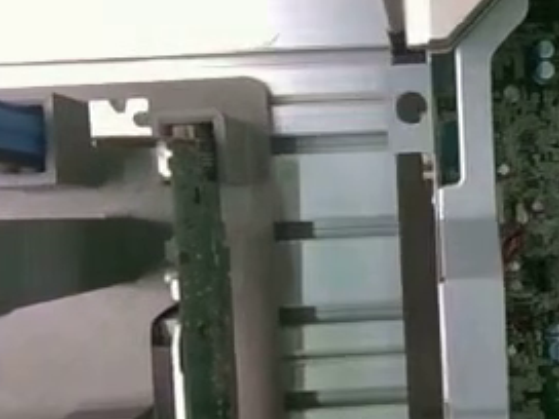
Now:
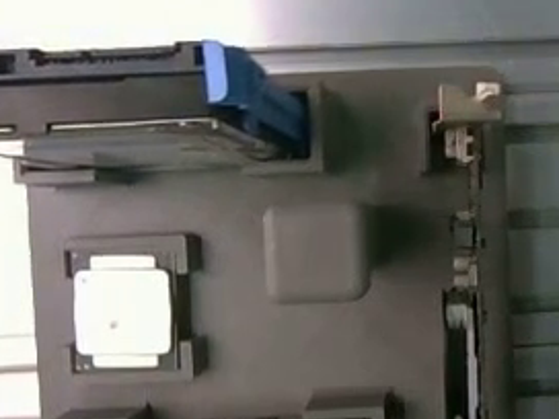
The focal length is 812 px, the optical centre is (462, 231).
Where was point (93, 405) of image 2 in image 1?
out of view
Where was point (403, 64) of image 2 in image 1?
[170, 75]
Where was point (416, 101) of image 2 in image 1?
[179, 113]
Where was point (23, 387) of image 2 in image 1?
out of view
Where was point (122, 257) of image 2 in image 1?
out of view
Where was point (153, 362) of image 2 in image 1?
out of view
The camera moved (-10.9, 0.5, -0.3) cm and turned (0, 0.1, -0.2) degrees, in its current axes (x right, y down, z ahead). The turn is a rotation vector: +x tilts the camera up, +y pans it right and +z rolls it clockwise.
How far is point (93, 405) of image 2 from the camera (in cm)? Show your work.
Same point in image 1: out of view, so can't triangulate
Depth ≈ 36.5 cm
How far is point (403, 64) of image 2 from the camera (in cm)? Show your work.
Same point in image 1: (170, 75)
Lens distortion: small
With the camera's turn undone = (170, 75) rotated by (0, -0.1, 0.2) degrees = (169, 74)
Disparity in x = 169 − 403 = -234 px
Pixels from centre = 169 − 462 = -293 px
Depth = (focal length × move right − pixels from centre × move ahead) / disparity = (812 × (-10.9) − (-293) × (-0.3)) / (-234) = (-8850.8 − 87.9) / (-234) = -8938.7 / (-234) = 38.2 cm
